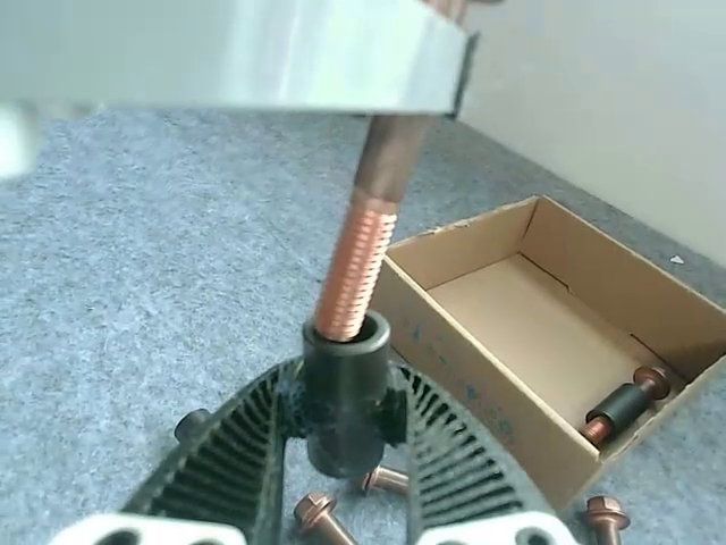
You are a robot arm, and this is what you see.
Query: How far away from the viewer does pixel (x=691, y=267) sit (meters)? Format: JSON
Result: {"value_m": 0.42}
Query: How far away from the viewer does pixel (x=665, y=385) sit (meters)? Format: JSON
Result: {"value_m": 0.29}
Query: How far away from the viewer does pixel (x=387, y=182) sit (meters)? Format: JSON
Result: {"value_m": 0.09}
